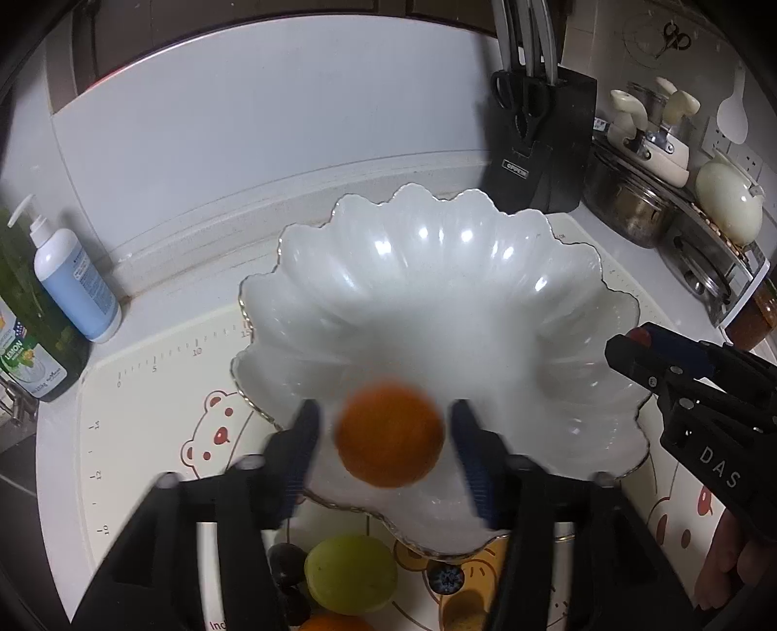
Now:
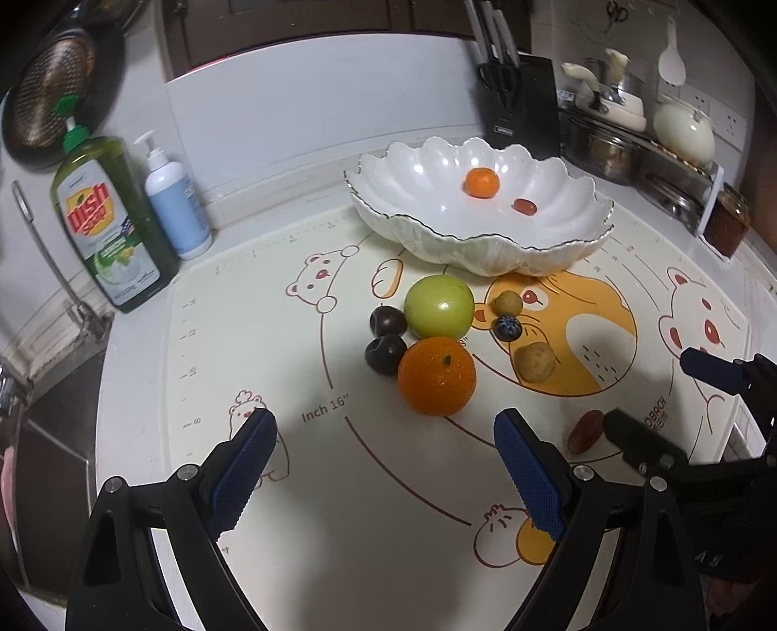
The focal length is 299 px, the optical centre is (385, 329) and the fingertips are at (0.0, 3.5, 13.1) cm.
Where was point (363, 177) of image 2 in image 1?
[277, 279]
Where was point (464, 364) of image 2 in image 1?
out of view
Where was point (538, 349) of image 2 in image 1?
[469, 628]
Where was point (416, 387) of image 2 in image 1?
out of view
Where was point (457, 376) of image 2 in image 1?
out of view
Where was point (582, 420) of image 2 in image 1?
out of view
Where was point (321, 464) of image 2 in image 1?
out of view
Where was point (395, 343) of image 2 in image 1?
[291, 609]
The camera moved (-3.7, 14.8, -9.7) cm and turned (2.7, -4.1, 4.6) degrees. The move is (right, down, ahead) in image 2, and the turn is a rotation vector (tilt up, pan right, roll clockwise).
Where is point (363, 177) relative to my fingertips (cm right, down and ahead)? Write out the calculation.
Match in image 1: (277, 279)
Lens distortion: too large to triangulate
Depth ≈ 30.2 cm
Right of the camera ≈ -2.5 cm
Down from the camera ≈ -17.0 cm
From the fingertips = (right, down, depth) - fingertips = (-2.5, -17.0, 30.2) - (0.0, 3.5, 13.1) = (-2.5, -20.5, 17.1) cm
Is that point where the fingertips would close? no
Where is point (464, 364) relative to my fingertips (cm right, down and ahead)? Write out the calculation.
Match in image 1: out of view, so can't triangulate
Depth ≈ 16.2 cm
Right of the camera = (x - centre x) × depth / focal length = (464 - 385) × 16.2 / 299 = 4.3 cm
Down from the camera = (y - centre y) × depth / focal length = (364 - 329) × 16.2 / 299 = 1.9 cm
From the fingertips = (right, down, depth) - fingertips = (4.3, 1.9, 16.2) - (0.0, 3.5, 13.1) = (4.3, -1.6, 3.1) cm
Is that point where the fingertips would close? no
